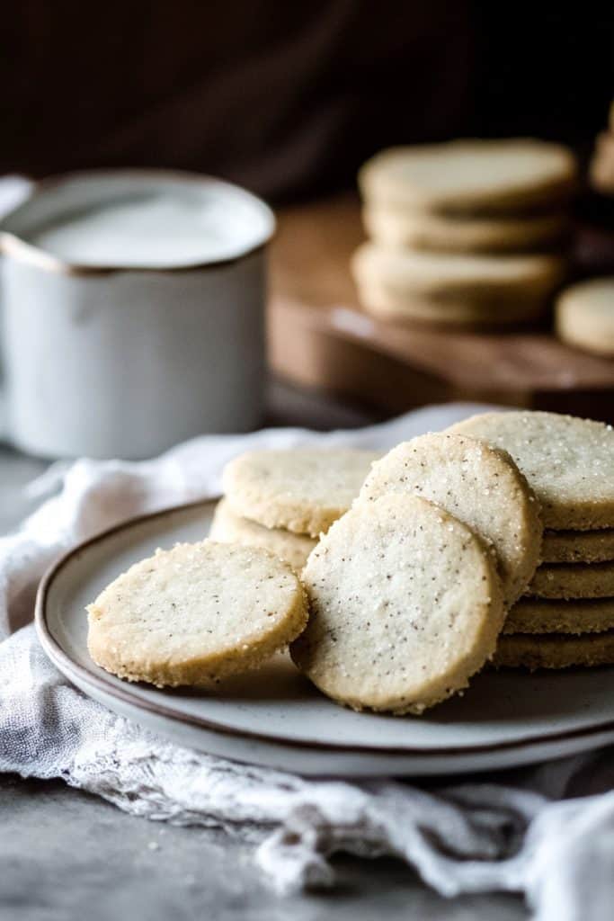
In the real world, how wide is the pale golden cookie @ <398, 607>? No need to be exact.

~5 centimeters

How much does the cookie lying flat @ <196, 614> measure along its longest side? No need to be exact.

~5 centimeters

